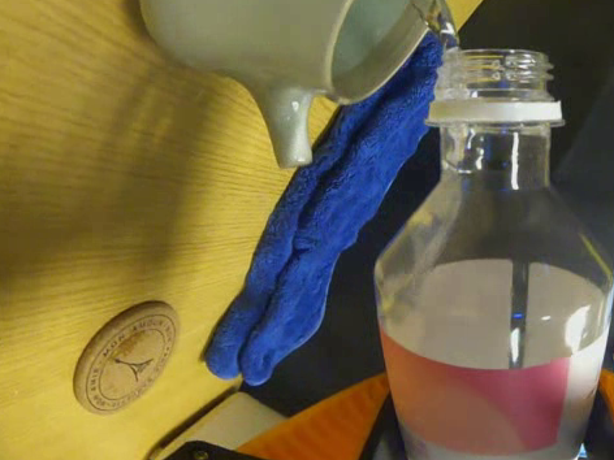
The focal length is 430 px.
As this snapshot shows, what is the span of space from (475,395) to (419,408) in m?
0.019

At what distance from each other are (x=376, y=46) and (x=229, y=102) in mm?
93

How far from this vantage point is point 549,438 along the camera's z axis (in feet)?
0.260

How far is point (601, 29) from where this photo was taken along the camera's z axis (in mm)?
304

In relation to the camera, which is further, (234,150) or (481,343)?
(234,150)

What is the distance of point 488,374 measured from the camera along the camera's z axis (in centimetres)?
7.4

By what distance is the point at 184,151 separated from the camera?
7.13 inches

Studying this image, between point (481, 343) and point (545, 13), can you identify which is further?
point (545, 13)

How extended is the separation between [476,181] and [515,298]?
0.029 metres

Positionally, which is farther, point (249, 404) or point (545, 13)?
point (249, 404)

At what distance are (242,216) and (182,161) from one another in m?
0.087

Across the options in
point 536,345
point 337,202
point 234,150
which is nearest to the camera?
point 536,345

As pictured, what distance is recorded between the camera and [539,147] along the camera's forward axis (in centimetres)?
7.4

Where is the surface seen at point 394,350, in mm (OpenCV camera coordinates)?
(19, 32, 93)

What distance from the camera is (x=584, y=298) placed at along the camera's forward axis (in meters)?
0.069

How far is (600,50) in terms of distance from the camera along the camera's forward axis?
30.7cm

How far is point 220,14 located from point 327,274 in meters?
0.294

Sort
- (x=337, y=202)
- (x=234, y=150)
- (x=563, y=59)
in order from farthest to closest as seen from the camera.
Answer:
(x=563, y=59) → (x=337, y=202) → (x=234, y=150)

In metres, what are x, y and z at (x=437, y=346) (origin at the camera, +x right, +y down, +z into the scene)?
(0.025, 0.028, 0.080)

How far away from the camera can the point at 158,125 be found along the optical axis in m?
0.156

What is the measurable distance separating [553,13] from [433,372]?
449 millimetres

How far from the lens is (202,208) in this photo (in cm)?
22.2

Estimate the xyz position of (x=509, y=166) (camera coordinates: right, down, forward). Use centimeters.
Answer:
(4.1, -1.5, 7.6)
